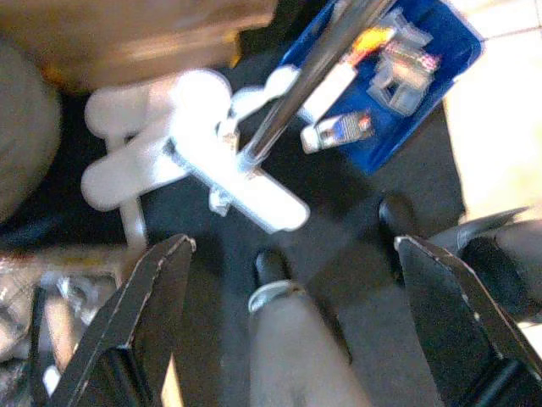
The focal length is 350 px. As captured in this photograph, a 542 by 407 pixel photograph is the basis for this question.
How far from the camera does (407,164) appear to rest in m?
0.67

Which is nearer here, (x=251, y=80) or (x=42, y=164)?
(x=42, y=164)

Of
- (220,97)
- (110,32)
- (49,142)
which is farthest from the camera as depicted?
(220,97)

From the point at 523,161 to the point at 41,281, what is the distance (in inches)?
35.81

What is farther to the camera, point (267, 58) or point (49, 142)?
point (267, 58)

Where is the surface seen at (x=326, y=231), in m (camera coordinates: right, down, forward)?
(0.102, 0.061, 0.670)

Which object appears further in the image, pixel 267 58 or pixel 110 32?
pixel 267 58

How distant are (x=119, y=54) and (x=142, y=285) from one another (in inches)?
21.71

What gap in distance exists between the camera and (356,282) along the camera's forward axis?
0.67 meters

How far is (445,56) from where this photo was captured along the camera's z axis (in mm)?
616

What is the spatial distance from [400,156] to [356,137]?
0.348 ft

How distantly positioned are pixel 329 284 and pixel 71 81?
0.58m

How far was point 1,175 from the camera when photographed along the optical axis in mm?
476

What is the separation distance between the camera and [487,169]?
26.88 inches

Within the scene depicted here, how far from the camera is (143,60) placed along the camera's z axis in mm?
555

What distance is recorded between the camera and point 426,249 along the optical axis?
9.3cm

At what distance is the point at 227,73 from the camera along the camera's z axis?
2.106ft

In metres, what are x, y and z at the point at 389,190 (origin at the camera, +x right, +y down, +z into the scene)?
(0.224, -0.019, 0.672)

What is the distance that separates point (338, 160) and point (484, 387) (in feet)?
1.99

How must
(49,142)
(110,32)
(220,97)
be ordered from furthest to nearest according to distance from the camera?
(220,97) > (49,142) > (110,32)

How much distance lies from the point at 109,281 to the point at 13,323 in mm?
156

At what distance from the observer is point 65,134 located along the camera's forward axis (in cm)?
62.8

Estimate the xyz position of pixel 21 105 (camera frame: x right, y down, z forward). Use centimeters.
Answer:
(-35.2, -13.1, 47.8)
